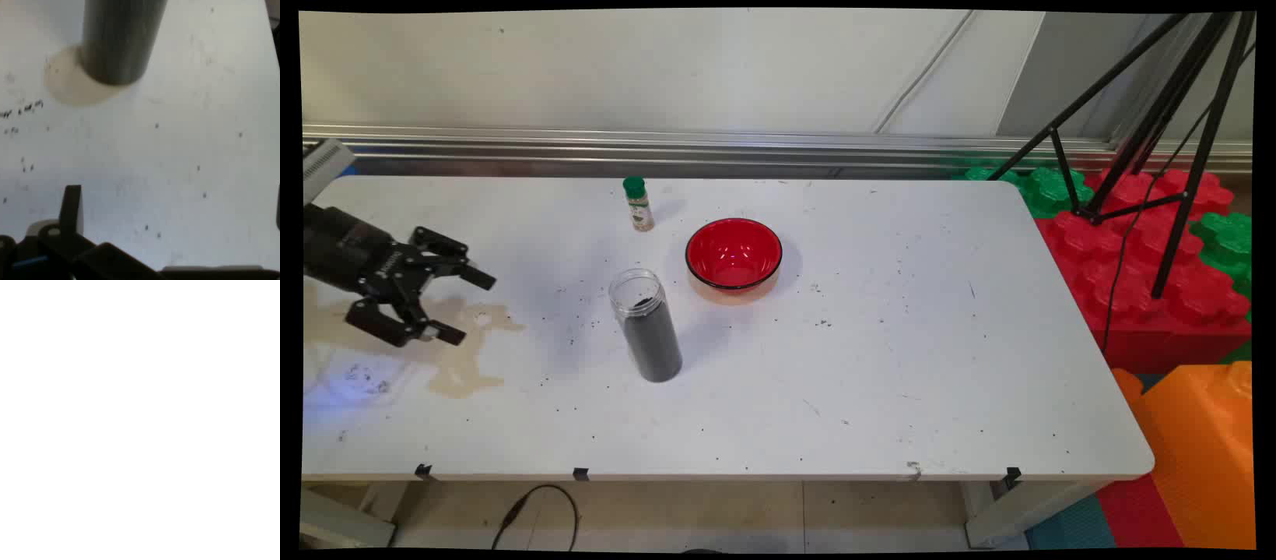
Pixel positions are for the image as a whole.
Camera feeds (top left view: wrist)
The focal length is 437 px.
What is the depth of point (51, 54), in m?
0.414
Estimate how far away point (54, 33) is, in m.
0.427
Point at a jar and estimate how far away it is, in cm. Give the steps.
Location: (125, 12)
Edges: (84, 9), (161, 18)
Size in the image = √((161 − 84)² + (18 − 9)²) = 78 px
True size ≈ 6.1 cm
Distance = focal length × true size / size in the image = 437 × 6.1 / 78 = 34.2 cm
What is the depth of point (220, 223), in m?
0.346
